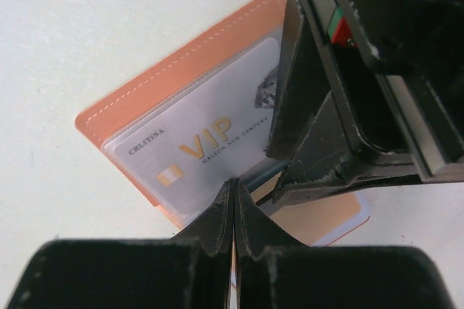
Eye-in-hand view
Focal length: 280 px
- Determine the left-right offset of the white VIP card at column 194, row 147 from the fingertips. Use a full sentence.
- With respect to the gripper tips, the lateral displacement of the white VIP card at column 194, row 147 is 1.9 cm left.
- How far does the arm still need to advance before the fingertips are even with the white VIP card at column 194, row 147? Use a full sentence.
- Ignoring sideways offset, the white VIP card at column 194, row 147 is ahead of the fingertips along the gripper's axis by 0.8 cm.
